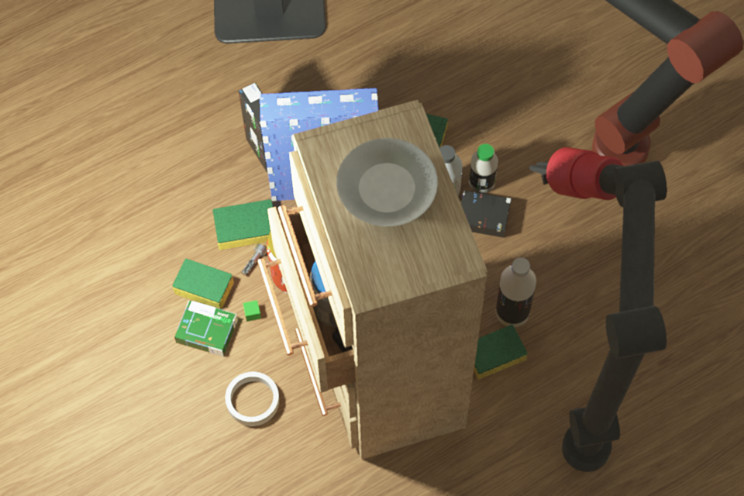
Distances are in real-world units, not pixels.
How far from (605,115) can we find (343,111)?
0.503 m

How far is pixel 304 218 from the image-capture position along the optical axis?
2.221 meters

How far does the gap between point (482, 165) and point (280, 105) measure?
0.402m

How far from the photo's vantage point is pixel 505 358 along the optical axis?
2621mm

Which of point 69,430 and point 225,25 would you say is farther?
point 225,25

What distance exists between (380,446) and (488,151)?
0.572m

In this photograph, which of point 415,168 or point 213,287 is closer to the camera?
point 415,168

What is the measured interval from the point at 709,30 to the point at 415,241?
640 mm

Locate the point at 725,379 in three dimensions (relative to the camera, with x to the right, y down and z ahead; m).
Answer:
(0.619, 0.230, 2.633)

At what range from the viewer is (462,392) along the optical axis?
243.5 centimetres

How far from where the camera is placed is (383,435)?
2.501m

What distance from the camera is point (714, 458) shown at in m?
2.568

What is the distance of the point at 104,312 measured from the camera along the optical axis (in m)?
2.701

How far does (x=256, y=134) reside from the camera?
2740mm

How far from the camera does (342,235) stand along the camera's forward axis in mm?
2086

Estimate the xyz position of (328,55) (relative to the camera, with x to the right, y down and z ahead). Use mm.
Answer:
(-84, -378, 2946)

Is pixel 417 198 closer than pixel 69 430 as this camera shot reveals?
Yes

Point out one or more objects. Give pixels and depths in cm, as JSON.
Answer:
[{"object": "sponge", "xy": [202, 284], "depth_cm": 268.5}]
